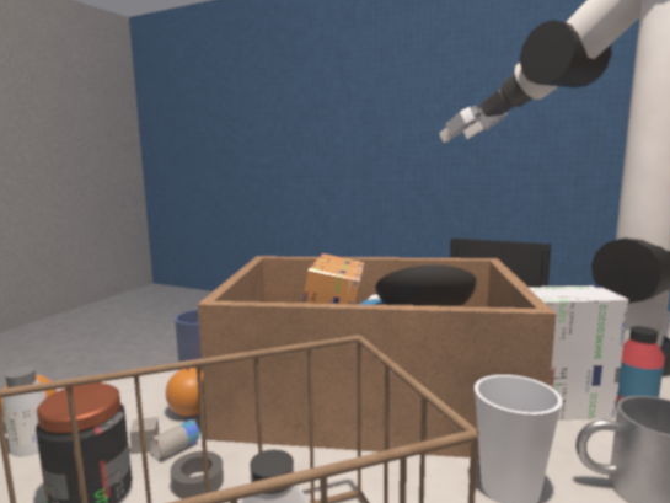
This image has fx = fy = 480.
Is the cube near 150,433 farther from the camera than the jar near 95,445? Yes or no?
yes
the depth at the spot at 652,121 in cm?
The spot at 652,121 sits about 69.3 centimetres away.
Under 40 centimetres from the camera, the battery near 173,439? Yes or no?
no
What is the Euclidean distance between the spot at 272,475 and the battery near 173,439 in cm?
Around 27.2 centimetres.
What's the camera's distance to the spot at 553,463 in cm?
53.0 centimetres.
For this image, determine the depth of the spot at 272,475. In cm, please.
31.0 centimetres, roughly.
